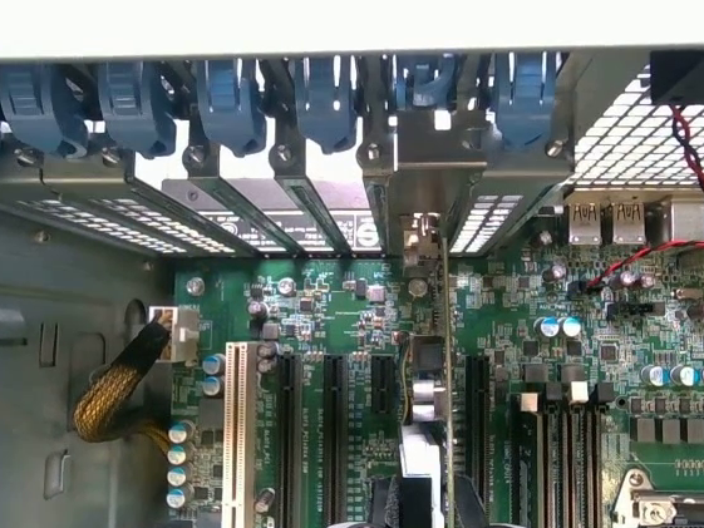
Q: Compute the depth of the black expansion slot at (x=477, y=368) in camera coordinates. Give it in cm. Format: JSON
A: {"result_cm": 21.1}
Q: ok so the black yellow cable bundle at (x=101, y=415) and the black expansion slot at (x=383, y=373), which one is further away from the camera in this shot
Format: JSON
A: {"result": "black expansion slot"}
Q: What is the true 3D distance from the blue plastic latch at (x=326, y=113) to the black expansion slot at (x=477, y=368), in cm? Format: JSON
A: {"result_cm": 13.9}
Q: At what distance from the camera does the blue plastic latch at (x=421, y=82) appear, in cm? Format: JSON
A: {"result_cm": 10.3}
